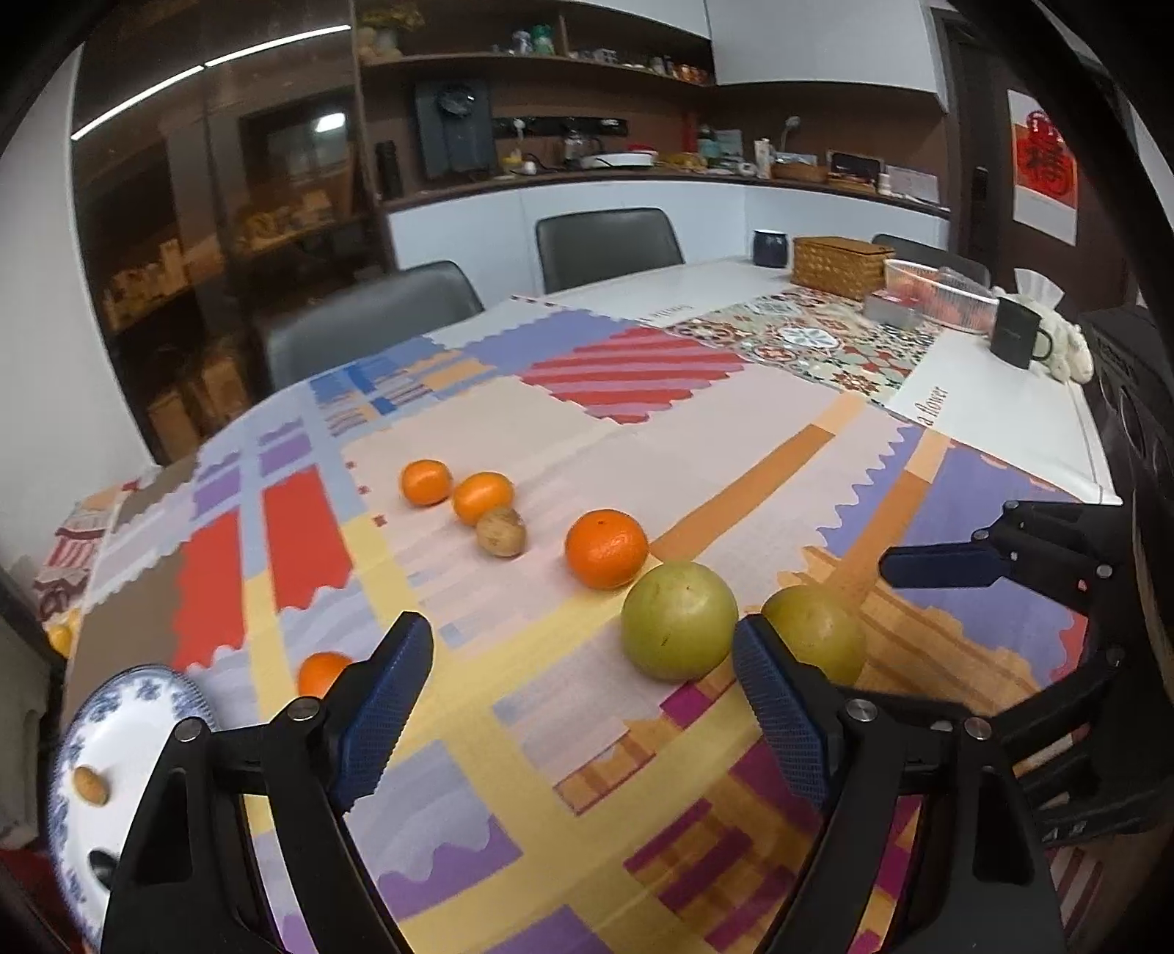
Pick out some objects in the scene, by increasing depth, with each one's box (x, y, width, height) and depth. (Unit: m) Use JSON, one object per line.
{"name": "green round fruit", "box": [761, 584, 105, 102], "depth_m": 0.144}
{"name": "orange citrus fruit", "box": [297, 652, 55, 47], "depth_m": 0.153}
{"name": "green round fruit", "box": [621, 562, 118, 119], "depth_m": 0.161}
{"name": "orange citrus fruit", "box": [564, 509, 85, 80], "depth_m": 0.207}
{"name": "brown nut", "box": [475, 506, 52, 52], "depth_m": 0.235}
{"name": "orange citrus fruit", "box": [452, 472, 62, 54], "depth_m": 0.255}
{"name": "orange citrus fruit", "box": [400, 459, 53, 47], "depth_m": 0.279}
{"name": "gray chair", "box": [262, 261, 222, 129], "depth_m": 0.599}
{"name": "brown wicker basket", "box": [792, 236, 103, 65], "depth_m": 0.619}
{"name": "black mug", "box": [753, 230, 36, 39], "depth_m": 0.839}
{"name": "gray chair", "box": [536, 208, 148, 86], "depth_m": 0.890}
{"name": "brown wicker basket", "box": [771, 162, 57, 21], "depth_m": 1.422}

